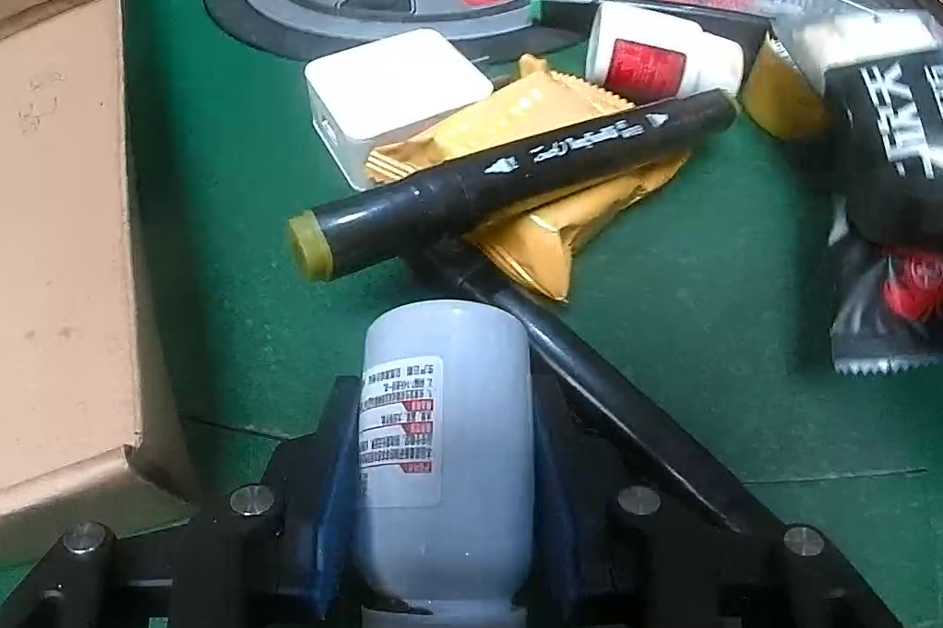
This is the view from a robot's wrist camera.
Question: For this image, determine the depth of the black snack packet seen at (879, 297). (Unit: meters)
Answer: 0.109 m

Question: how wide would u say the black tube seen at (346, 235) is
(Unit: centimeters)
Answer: 1.4 cm

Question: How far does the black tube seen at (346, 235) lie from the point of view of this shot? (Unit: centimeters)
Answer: 10.9 cm

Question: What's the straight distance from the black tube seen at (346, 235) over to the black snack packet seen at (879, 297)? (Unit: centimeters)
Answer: 12.8 cm

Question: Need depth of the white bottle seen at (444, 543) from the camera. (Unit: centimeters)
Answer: 8.1 cm

